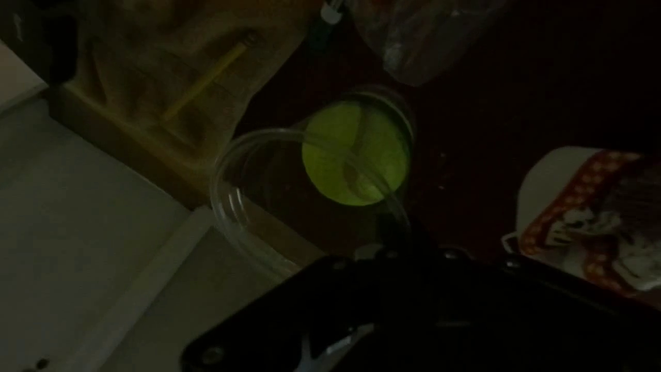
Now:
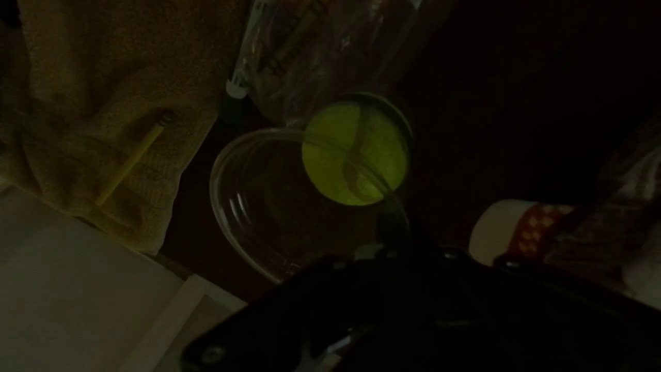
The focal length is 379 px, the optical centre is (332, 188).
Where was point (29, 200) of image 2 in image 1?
[37, 117]
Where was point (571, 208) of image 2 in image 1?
[638, 156]
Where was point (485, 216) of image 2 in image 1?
[543, 160]
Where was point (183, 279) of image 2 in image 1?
[190, 210]
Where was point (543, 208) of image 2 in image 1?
[609, 155]
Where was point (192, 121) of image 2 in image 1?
[275, 44]
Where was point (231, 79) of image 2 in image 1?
[330, 3]
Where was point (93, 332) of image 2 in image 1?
[102, 252]
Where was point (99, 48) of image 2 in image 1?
out of view
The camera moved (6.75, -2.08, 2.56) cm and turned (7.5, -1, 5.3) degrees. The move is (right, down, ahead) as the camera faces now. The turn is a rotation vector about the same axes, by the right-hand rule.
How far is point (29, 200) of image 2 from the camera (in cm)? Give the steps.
Match in image 1: (37, 117)
Lens distortion: small
With the camera's turn undone = (37, 117) rotated by (-7.5, 1, -5.3) degrees = (48, 194)
Parallax in x = 48 - 29 = 19 px
Pixels from centre = 48 - 332 = -284 px
Depth = (focal length * move right - pixels from centre * move ahead) / parallax = (379 * 6.75 - (-284) * 2.56) / 19 = (2558.25 - (-727.04)) / 19 = 3285.29 / 19 = 172.9 cm
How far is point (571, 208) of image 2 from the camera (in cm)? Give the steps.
Match in image 1: (638, 156)
Lens distortion: small
With the camera's turn undone = (638, 156) rotated by (-7.5, 1, -5.3) degrees = (645, 177)
Parallax in x = 645 - 571 = 74 px
Pixels from centre = 645 - 332 = 313 px
Depth = (focal length * move right - pixels from centre * move ahead) / parallax = (379 * 6.75 - 313 * 2.56) / 74 = (2558.25 - 801.28) / 74 = 1756.97 / 74 = 23.7 cm
